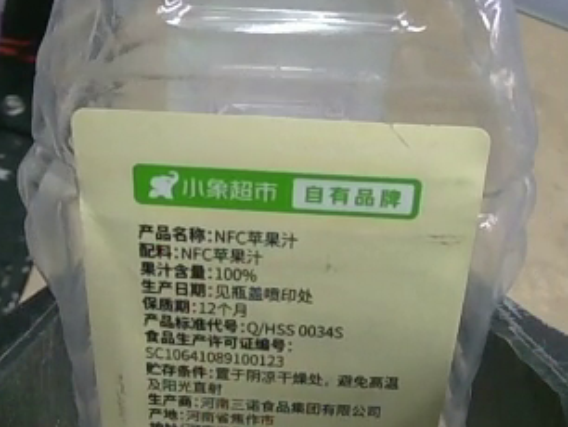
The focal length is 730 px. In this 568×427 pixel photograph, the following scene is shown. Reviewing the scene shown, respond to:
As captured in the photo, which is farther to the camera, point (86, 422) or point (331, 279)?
point (86, 422)

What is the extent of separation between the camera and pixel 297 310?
96 mm

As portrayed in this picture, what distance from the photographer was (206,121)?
0.281 ft

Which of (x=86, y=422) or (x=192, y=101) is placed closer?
(x=192, y=101)

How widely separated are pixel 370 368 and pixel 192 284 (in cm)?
2.8

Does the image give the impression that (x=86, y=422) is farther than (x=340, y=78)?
Yes

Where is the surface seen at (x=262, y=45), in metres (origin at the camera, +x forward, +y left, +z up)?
(0.090, 0.003, 0.021)

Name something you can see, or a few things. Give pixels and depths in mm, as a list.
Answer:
- yellowish label (281, 351): 99 mm

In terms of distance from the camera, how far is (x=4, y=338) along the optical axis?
0.103 metres

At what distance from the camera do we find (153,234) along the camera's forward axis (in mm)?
91

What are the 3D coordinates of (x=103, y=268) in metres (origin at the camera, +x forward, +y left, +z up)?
(0.094, 0.023, -0.007)

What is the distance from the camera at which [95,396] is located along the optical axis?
0.109 metres

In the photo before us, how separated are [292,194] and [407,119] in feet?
0.055

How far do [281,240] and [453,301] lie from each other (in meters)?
0.025

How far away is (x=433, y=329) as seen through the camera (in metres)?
0.099

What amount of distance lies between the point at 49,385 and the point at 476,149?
0.068m

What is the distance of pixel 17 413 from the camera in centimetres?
9.4

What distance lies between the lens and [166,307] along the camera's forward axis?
96mm
